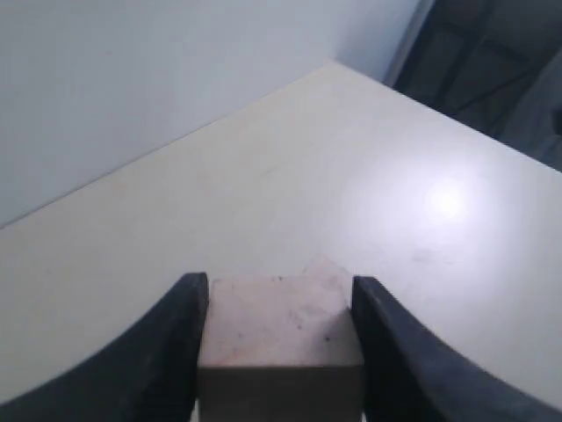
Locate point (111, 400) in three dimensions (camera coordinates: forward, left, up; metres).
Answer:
(0.064, 0.025, -0.030)

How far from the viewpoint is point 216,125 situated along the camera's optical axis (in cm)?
71.0

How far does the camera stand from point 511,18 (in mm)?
3125

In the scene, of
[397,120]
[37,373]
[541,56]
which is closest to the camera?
[37,373]

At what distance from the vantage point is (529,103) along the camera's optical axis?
2.164m

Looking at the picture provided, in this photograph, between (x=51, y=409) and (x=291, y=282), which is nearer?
(x=51, y=409)

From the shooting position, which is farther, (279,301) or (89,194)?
(89,194)

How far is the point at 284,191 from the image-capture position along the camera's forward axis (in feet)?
2.049

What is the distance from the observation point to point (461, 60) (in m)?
2.120

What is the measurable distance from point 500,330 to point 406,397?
20.69 inches

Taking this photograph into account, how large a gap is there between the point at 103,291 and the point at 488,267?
0.495 metres

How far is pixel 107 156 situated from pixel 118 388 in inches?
20.41

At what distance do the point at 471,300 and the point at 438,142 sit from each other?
378 millimetres

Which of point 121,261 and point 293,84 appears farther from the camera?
point 293,84

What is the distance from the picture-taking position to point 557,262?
0.646 m

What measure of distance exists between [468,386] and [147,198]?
0.523 m

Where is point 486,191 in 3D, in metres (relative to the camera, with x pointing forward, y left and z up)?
(0.750, -0.357, 0.000)

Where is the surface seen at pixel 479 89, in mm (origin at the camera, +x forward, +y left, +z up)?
(2914, -1335, 682)

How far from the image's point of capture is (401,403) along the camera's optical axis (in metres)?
0.064

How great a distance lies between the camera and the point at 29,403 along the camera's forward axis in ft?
0.205

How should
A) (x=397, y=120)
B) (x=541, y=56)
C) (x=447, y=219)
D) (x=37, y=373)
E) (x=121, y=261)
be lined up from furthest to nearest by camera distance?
(x=541, y=56) > (x=397, y=120) > (x=447, y=219) > (x=121, y=261) > (x=37, y=373)

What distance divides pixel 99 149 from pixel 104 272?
156 millimetres

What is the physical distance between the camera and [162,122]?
601mm
